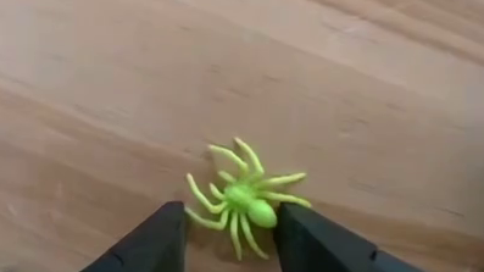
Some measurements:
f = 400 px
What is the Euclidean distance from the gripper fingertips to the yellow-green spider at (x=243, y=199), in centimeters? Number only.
0.7
